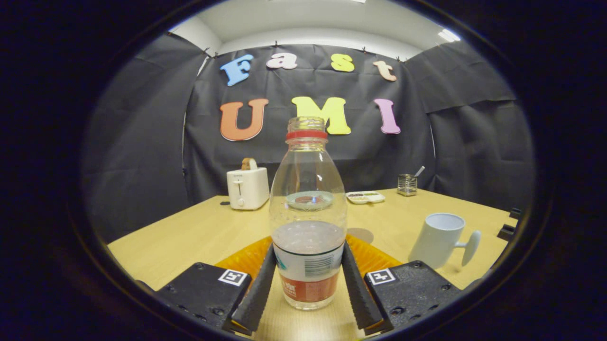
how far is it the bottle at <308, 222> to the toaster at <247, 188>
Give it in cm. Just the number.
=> 47.4
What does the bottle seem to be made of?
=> Clear plastic
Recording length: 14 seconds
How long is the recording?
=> The recording is 14 seconds long.
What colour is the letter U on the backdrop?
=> The letter U is orange.
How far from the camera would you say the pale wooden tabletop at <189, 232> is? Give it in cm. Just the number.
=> 30.0
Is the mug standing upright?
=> No, it's tipped over.
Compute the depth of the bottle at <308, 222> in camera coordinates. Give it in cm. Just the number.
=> 9.9
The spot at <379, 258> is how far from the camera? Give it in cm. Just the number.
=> 8.9
